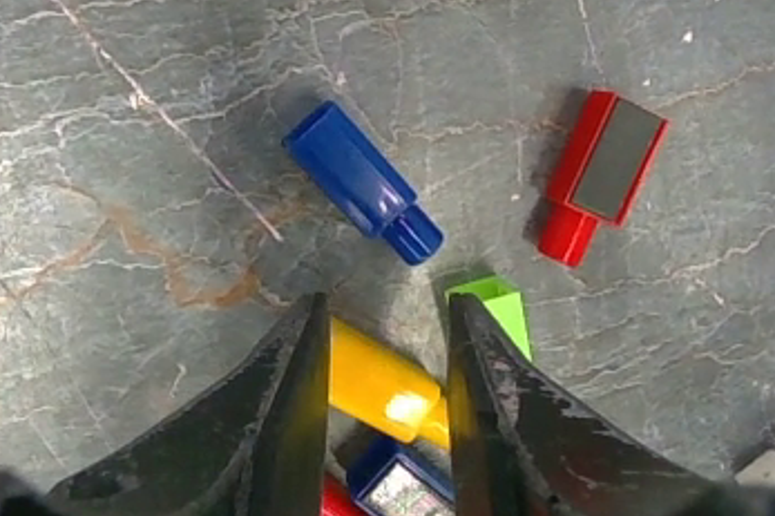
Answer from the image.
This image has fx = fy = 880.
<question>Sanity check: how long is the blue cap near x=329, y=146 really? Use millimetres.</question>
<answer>about 34 mm</answer>
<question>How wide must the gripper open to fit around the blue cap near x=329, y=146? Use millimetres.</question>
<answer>about 11 mm</answer>
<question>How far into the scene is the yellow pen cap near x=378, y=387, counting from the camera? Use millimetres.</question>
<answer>about 161 mm</answer>
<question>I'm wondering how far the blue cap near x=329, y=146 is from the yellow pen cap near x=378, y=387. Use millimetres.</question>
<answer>about 46 mm</answer>
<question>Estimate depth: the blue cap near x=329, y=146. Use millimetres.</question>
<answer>about 151 mm</answer>
